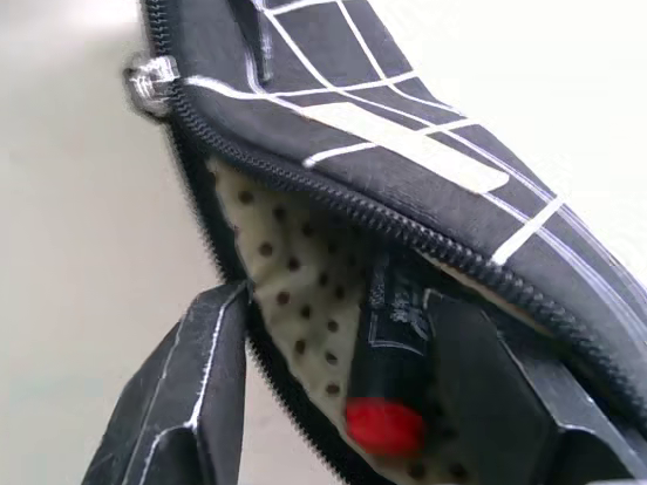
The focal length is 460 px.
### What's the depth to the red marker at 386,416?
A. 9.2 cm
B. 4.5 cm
A

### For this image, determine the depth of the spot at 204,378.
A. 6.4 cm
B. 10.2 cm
A

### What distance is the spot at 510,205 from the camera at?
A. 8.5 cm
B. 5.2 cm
A

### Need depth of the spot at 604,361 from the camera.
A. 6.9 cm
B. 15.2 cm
A

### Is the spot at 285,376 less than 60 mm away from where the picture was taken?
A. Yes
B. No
B

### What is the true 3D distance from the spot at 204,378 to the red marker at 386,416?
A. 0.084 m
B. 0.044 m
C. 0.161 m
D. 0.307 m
B

